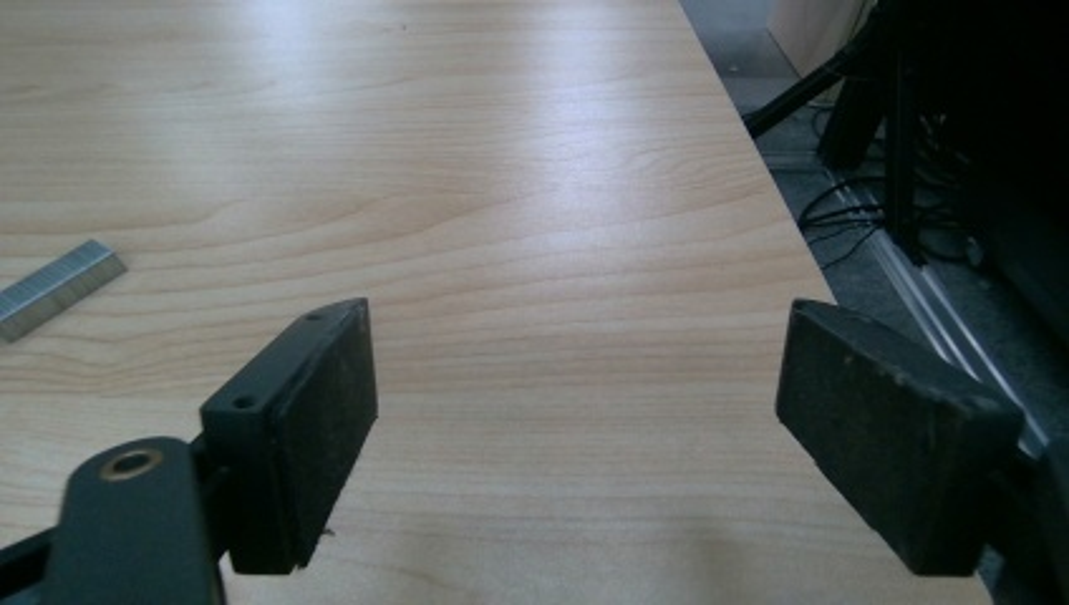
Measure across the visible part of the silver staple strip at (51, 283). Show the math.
Real size ≈ 1.4 cm
Opposite edges: (42, 268), (66, 307)
Size in pixels = √((66 − 42)² + (307 − 268)²) = 46 px
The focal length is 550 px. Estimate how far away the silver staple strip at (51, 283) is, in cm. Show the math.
Distance from the camera = focal length × real size / size in pixels = 550 × 1.4 / 46 = 16.7 cm
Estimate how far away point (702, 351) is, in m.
0.15
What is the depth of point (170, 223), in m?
0.19
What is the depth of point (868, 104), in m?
1.23
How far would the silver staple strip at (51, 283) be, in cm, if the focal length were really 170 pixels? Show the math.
Distance from the camera = focal length × real size / size in pixels = 170 × 1.4 / 46 = 5.2 cm
